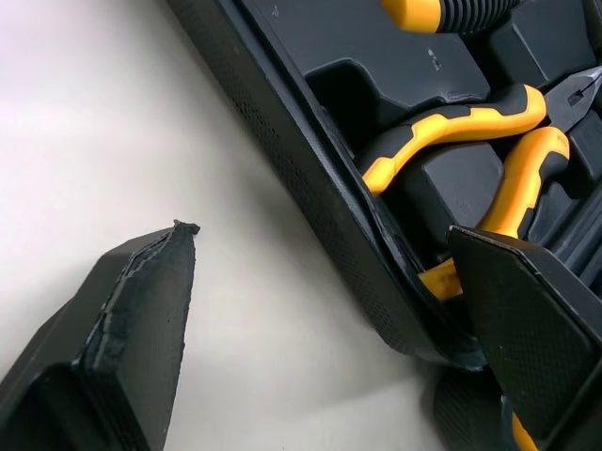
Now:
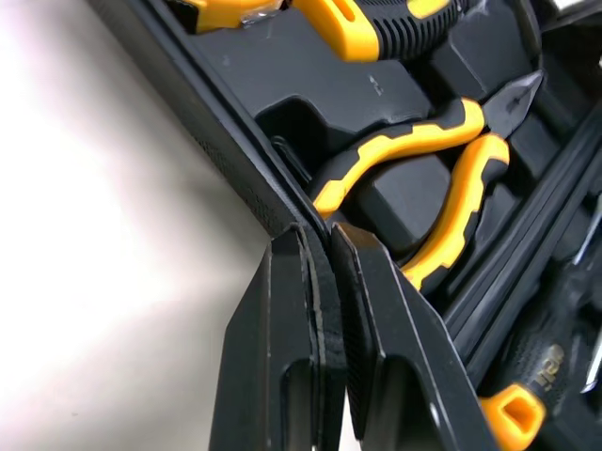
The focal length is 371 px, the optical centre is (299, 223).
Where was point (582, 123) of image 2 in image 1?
out of view
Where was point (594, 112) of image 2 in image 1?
out of view
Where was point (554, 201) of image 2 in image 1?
out of view
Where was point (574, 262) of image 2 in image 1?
out of view
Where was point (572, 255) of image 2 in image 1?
out of view
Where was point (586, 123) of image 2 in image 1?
out of view
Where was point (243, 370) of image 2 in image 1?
on the gripper
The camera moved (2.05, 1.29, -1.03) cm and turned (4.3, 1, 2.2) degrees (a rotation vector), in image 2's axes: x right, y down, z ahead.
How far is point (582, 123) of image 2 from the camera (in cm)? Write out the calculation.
Match in image 1: out of view, so can't triangulate
Depth by eye ≈ 18.8 cm
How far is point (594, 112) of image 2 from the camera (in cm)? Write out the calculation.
Match in image 1: out of view, so can't triangulate
Depth by eye ≈ 19.6 cm
